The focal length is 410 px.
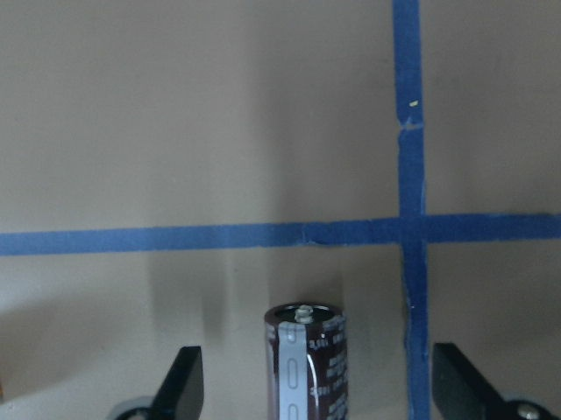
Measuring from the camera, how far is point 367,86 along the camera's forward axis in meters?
0.16

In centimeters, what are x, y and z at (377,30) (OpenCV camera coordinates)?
(3.6, -6.9, 15.5)

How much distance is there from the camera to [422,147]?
0.513 feet

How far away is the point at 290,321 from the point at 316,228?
39 millimetres

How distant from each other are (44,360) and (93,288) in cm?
4.1

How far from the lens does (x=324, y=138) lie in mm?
160

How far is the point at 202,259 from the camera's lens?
0.17 metres

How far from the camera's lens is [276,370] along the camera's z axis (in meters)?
0.14

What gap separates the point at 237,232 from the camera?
16.6 cm

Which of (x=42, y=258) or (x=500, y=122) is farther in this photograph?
(x=42, y=258)

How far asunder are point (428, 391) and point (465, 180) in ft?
0.28

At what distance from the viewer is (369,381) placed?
0.16m

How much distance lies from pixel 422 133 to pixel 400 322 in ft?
0.25

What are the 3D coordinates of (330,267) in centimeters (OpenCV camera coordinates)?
(1.8, 2.3, 16.3)

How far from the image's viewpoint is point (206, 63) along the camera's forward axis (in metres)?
0.16

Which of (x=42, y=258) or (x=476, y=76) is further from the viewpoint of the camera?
(x=42, y=258)
